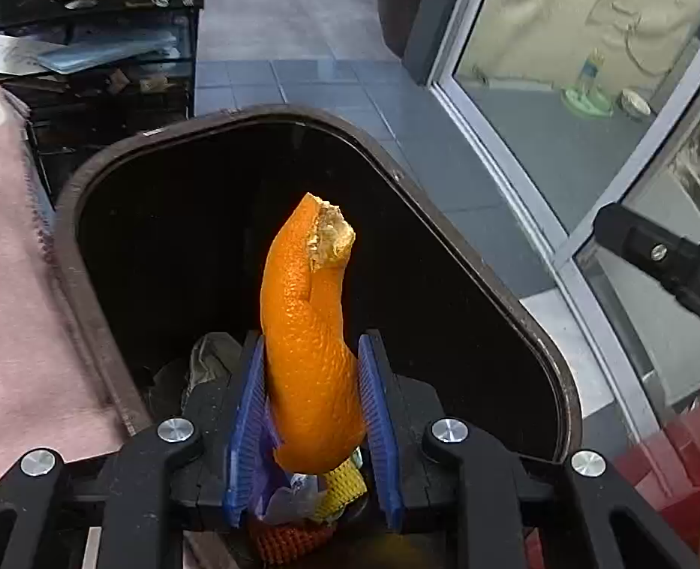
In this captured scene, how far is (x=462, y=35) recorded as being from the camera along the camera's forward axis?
1.365m

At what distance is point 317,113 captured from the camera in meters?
0.306

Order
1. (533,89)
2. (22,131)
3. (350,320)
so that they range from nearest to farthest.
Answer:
(22,131)
(350,320)
(533,89)

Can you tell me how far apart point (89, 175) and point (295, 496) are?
0.958 ft

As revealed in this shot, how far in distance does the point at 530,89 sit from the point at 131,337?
70.76 inches

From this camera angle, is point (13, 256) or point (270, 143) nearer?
point (13, 256)

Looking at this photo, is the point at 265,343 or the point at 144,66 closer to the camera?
the point at 265,343

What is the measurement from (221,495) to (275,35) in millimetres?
2078

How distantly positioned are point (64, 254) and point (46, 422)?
0.094 m

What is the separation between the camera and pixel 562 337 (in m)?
1.091

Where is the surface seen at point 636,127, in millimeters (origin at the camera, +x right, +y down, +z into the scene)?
(1385, -693, 1795)

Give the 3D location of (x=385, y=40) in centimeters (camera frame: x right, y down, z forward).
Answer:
(18.0, -111.8, 192.0)

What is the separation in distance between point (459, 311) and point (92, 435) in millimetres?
219

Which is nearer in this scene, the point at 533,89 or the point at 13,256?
the point at 13,256

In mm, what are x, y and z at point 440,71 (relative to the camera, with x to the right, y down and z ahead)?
(338, -757, 1519)

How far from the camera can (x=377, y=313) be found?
14.17 inches

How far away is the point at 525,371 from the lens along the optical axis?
0.258 meters

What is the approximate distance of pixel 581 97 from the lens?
1.779m

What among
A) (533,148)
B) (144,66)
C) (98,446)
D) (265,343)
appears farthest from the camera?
(533,148)

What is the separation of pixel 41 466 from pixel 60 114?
662mm

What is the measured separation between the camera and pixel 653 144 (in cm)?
81.7

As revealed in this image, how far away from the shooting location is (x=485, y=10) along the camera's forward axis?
4.208 ft

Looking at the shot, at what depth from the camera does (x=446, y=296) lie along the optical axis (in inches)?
11.50
